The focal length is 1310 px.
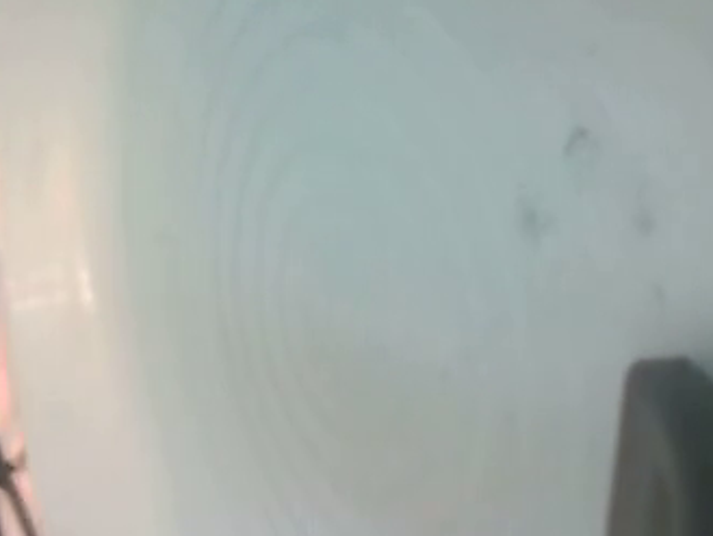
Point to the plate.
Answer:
(417, 211)

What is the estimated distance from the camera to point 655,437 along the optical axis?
10.4 cm

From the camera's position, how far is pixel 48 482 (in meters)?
0.216

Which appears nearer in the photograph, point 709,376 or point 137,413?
point 709,376

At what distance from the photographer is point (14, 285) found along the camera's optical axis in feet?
0.711

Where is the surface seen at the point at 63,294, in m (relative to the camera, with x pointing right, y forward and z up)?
(-0.049, 0.217, -0.004)

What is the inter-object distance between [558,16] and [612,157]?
14mm

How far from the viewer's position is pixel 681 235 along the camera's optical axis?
0.112 metres

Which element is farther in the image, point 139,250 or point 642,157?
point 139,250

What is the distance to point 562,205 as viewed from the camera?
0.127 m

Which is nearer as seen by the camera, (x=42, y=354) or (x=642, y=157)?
(x=642, y=157)

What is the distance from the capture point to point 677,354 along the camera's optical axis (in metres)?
0.117

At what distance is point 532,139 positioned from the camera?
5.09 inches

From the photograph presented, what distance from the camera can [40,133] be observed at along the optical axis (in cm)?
21.2

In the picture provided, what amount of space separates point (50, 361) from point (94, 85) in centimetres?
4.8

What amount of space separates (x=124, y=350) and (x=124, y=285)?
0.011 metres

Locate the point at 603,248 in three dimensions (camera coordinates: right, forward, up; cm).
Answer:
(2.3, 12.2, 0.2)
